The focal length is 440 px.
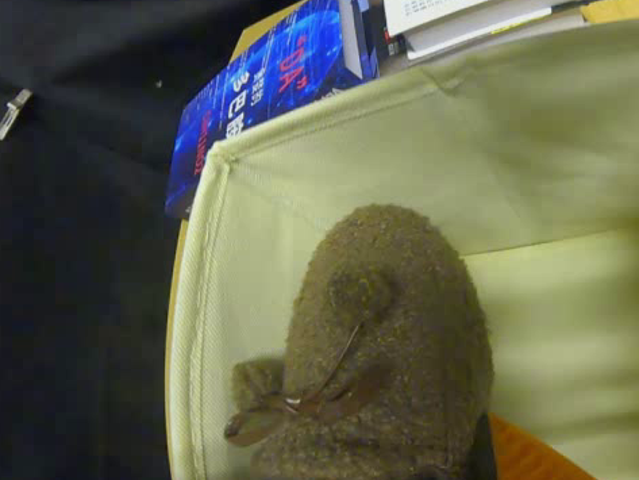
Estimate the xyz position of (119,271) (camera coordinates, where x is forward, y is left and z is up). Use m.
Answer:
(0.765, 0.378, -0.061)

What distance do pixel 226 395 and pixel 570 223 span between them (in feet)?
0.65

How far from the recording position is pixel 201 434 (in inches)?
5.48

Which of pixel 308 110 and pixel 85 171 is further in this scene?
pixel 85 171

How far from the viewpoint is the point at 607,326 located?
0.20 metres

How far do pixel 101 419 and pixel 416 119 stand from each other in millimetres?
783

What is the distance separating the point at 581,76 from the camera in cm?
11.9

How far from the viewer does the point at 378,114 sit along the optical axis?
0.16 metres

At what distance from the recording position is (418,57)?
0.895 ft

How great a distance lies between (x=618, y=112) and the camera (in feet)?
0.42

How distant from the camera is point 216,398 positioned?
0.488 ft

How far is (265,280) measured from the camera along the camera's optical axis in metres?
0.19

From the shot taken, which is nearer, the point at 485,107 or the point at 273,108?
the point at 485,107

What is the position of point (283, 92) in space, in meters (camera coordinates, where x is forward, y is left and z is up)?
(0.360, 0.037, 0.141)

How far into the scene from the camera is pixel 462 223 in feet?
0.75

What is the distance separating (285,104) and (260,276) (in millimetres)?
218

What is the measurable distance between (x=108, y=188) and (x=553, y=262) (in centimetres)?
78.0

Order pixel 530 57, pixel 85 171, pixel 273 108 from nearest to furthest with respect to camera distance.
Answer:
pixel 530 57, pixel 273 108, pixel 85 171

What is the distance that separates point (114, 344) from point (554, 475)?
2.590 ft

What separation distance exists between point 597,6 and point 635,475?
0.42m

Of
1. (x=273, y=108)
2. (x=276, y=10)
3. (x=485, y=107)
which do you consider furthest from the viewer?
(x=276, y=10)

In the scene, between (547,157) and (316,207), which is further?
(316,207)

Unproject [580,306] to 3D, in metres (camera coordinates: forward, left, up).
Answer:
(0.217, -0.145, -0.044)
